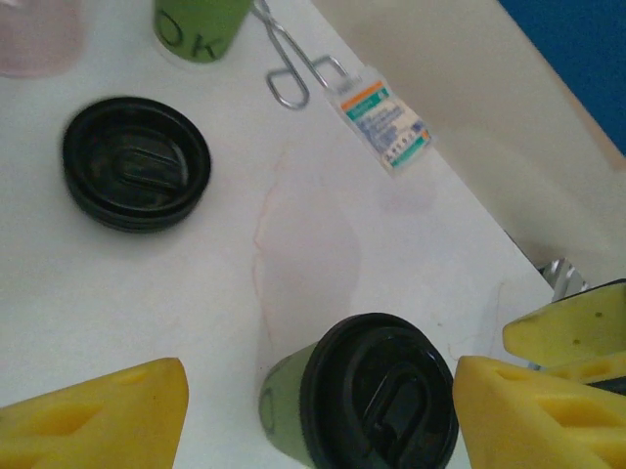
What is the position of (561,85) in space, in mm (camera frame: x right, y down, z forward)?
(270, -162, 414)

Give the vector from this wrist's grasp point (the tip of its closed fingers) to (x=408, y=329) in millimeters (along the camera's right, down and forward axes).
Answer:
(48, 15, 107)

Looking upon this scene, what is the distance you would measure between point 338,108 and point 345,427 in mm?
329

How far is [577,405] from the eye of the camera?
0.229ft

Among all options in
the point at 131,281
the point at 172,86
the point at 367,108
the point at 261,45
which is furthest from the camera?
the point at 367,108

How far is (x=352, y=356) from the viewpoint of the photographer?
0.176 m

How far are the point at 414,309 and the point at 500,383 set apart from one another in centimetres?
29.6

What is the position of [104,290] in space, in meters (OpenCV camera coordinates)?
(-0.135, 0.037, 0.246)

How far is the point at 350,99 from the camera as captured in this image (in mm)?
422

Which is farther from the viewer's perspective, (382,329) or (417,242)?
(417,242)

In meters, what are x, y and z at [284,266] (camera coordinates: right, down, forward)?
(-0.024, 0.026, 0.314)

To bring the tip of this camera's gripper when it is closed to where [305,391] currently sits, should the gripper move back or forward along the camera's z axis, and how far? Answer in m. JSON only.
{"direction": "forward", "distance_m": 0.082}

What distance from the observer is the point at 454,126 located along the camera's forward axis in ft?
1.678

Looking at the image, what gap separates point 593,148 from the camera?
42.9 centimetres

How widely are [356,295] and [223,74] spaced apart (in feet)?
0.778

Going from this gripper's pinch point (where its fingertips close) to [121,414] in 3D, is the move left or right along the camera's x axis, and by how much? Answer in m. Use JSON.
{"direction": "left", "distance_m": 0.035}

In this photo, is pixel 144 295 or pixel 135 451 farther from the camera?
pixel 144 295

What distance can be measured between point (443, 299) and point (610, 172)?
252mm

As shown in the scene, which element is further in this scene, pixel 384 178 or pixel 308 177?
pixel 384 178

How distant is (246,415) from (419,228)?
0.820ft

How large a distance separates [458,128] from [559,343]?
37.5 centimetres

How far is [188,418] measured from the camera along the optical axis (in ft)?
0.795

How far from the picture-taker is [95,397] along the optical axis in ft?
0.234

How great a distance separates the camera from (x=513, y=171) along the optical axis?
1.636 feet

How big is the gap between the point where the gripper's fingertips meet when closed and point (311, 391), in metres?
0.089

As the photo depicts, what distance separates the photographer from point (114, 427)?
63 millimetres

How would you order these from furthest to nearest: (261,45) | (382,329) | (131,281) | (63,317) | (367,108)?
(367,108) → (261,45) → (131,281) → (63,317) → (382,329)
